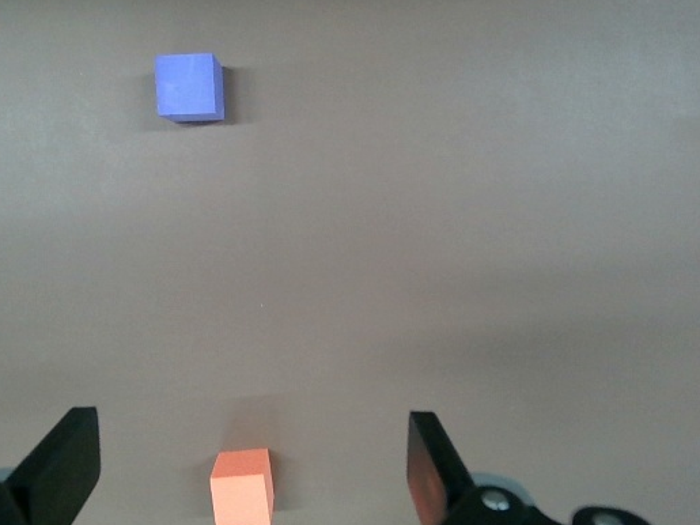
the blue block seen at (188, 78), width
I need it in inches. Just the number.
2.6
